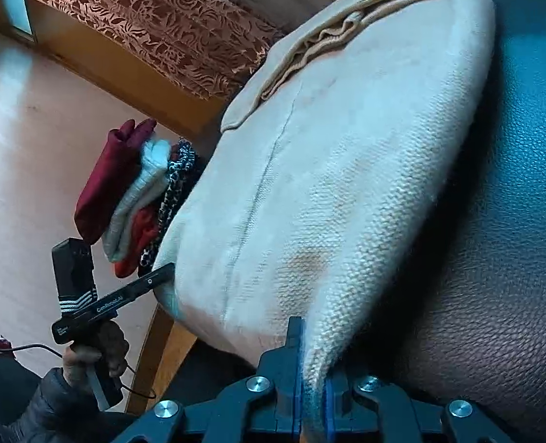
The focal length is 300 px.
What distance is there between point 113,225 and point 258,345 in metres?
0.47

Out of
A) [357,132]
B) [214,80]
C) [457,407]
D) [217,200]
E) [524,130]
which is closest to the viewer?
[457,407]

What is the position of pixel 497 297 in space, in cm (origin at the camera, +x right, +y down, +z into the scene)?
(7.6, 2.5, 7.7)

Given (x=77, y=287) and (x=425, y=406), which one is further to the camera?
(x=77, y=287)

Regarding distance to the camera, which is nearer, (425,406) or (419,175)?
(425,406)

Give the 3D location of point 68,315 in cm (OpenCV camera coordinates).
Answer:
(-27.8, 11.7, 31.2)

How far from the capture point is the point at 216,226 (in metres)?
0.27

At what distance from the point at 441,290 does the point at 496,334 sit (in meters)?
0.03

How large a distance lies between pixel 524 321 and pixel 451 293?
3.4cm

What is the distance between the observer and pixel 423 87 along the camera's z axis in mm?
121

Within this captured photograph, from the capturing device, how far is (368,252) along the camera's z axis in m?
0.10

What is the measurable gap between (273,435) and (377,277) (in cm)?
6.4

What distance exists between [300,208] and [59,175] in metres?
1.82

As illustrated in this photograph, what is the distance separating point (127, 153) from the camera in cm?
48.5

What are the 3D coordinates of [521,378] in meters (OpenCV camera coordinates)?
(0.075, 0.048, 0.057)

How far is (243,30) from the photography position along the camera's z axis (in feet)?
2.27

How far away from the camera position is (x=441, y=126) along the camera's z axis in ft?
0.34

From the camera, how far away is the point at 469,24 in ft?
0.38

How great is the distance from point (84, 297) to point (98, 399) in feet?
0.52

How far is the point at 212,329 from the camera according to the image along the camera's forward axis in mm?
219

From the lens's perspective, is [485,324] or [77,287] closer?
[485,324]

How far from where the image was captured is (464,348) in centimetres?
7.9

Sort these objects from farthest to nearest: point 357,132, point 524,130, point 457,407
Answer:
point 357,132, point 524,130, point 457,407
